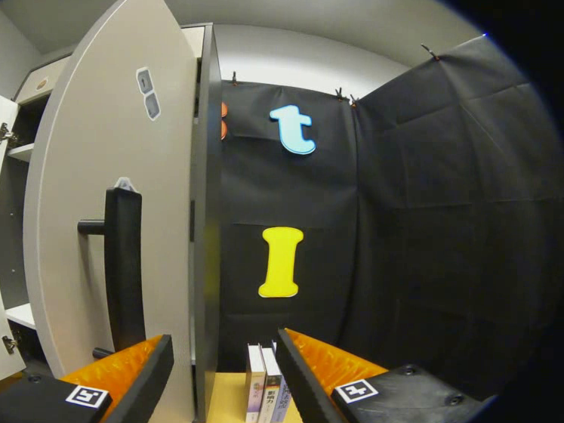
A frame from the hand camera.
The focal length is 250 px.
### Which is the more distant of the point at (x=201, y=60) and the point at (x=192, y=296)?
Comparing the point at (x=201, y=60) with the point at (x=192, y=296), the object at greater depth is the point at (x=201, y=60).

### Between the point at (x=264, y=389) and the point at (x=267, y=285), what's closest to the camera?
Of the point at (x=264, y=389) and the point at (x=267, y=285), the shallower in depth is the point at (x=264, y=389).

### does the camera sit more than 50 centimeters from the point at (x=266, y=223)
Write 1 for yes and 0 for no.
1

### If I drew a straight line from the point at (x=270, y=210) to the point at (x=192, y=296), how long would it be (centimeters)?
Straight-line distance, the point at (x=270, y=210) to the point at (x=192, y=296): 68.2 centimeters.

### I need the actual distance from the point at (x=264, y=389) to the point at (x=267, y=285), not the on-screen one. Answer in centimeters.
The vector from the point at (x=264, y=389) to the point at (x=267, y=285) has a length of 56.3 centimeters.

